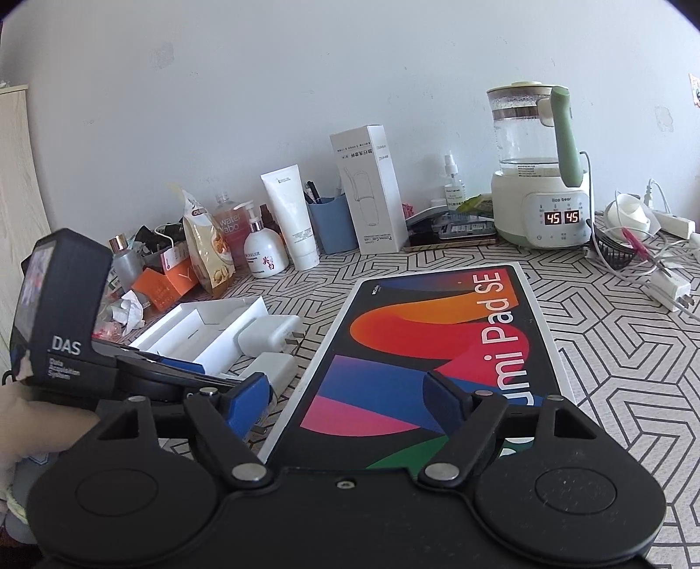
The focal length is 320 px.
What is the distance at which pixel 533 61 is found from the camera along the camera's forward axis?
42.1 centimetres

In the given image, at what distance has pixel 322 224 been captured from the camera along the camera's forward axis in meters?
0.602

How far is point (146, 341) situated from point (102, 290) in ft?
1.084

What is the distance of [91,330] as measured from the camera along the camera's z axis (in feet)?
0.391

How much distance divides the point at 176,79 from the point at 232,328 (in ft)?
2.239

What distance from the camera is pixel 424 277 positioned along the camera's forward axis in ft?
1.080

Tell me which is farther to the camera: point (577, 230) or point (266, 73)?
point (266, 73)

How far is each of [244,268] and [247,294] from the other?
15.5cm

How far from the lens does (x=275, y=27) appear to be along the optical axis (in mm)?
494

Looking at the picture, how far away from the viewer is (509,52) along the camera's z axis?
42.7 centimetres

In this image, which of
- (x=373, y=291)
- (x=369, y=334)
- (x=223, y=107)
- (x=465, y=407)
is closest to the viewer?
(x=465, y=407)

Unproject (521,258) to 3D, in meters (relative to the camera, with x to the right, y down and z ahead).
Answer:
(0.248, -0.064, 0.407)

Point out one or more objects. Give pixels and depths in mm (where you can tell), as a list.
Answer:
- kettle warmer (543,175): 359 mm
- plug (670,285)

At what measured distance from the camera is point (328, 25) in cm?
47.8

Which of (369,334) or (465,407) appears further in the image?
(369,334)

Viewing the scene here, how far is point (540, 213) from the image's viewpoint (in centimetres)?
36.4

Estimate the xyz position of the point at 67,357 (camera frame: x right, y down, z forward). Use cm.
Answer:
(-12.6, 2.4, 10.6)

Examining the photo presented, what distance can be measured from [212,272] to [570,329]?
1.807ft
